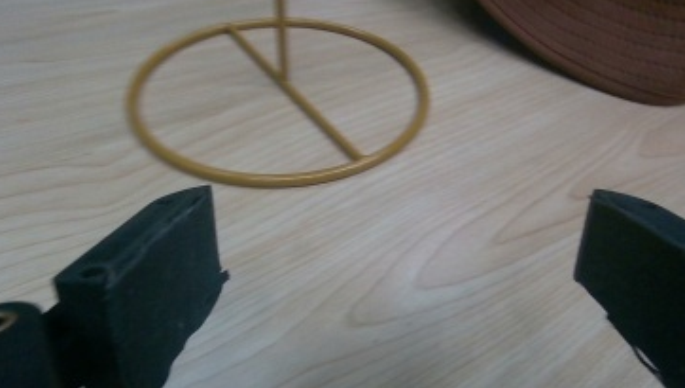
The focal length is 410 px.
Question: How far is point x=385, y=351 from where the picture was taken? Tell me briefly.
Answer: It's about 130 mm away.

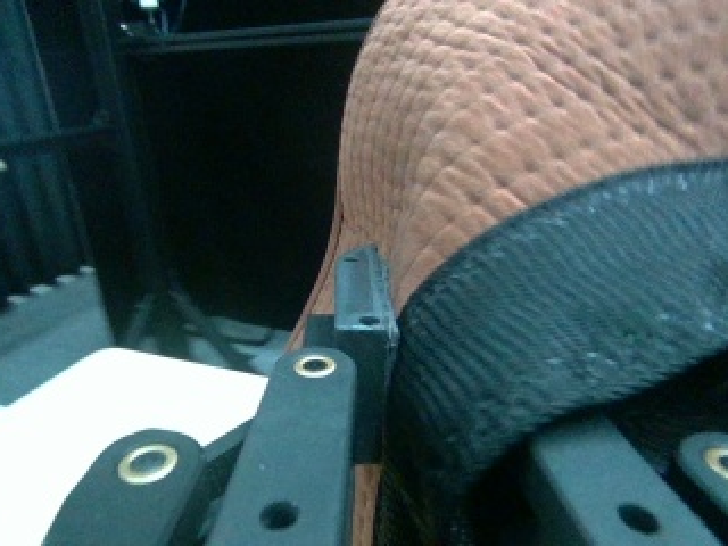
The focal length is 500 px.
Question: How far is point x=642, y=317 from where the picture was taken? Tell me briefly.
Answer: It's about 67 mm away.

